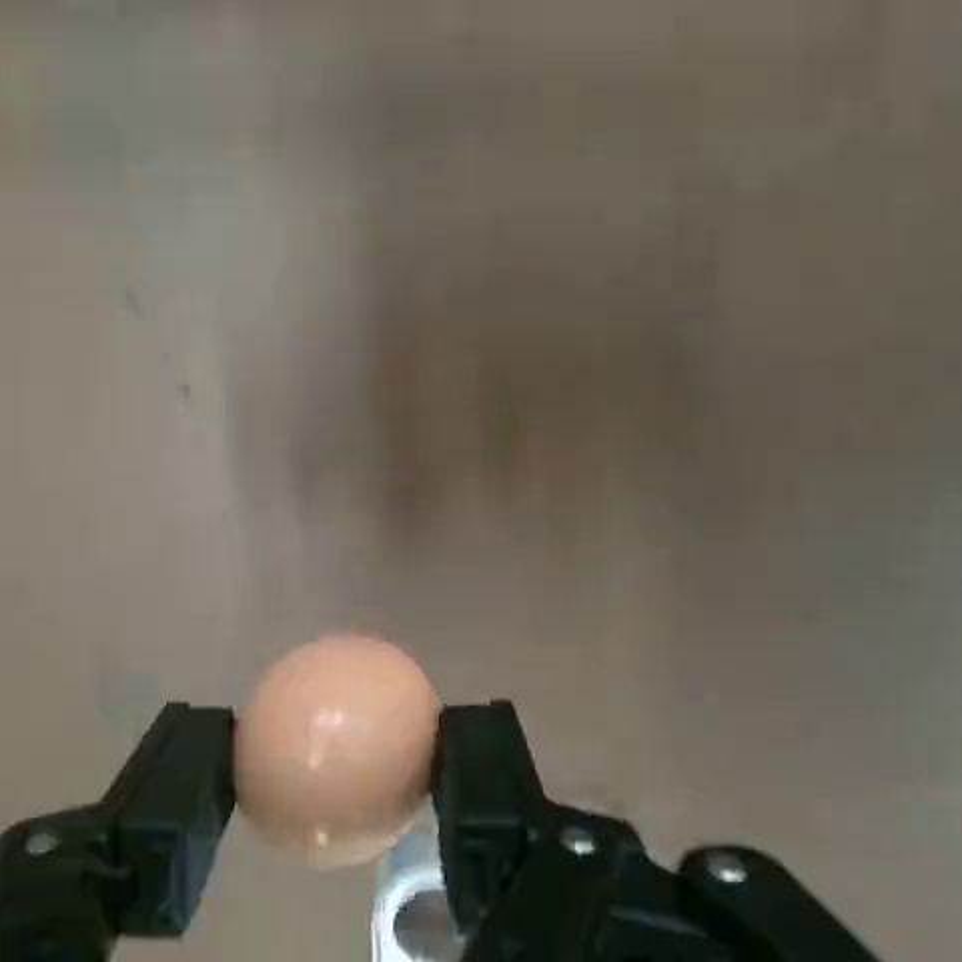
Query: Give your best guess for how wide the egg at (335, 726) is. [inches] Return JSON.
Result: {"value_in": 1.3}
